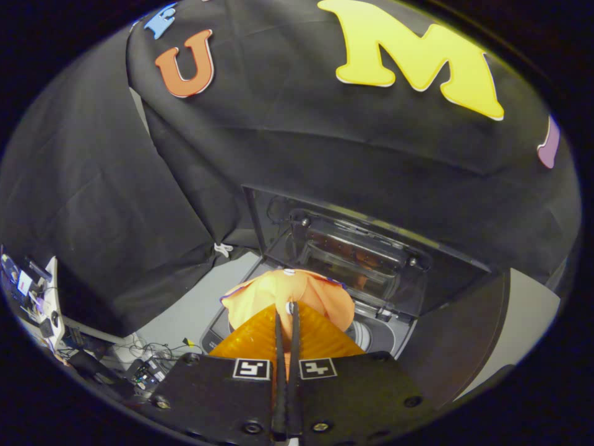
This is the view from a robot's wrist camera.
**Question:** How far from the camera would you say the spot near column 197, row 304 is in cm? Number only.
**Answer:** 106.0

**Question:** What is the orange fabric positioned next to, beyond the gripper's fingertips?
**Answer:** The open lid of the washing machine.

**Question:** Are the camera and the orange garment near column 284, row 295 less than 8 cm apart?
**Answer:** No

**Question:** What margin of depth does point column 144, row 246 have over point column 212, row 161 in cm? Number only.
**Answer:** 12.5

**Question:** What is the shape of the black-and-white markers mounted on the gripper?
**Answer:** Square.

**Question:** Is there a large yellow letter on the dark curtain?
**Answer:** Yes, there is.

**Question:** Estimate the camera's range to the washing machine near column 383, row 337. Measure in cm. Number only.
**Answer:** 29.1

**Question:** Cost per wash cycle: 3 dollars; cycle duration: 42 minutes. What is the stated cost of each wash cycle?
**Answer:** The stated cost of each wash cycle is 3 dollars.

